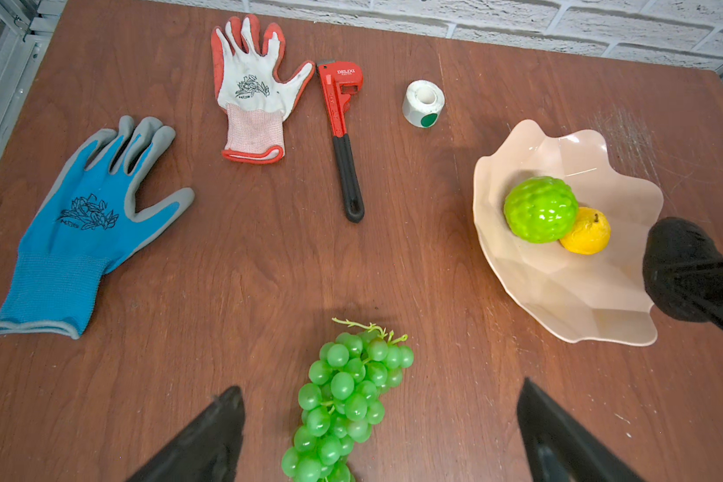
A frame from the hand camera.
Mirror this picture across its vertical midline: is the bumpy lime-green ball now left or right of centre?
Left.
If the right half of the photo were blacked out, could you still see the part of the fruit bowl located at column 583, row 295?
No.
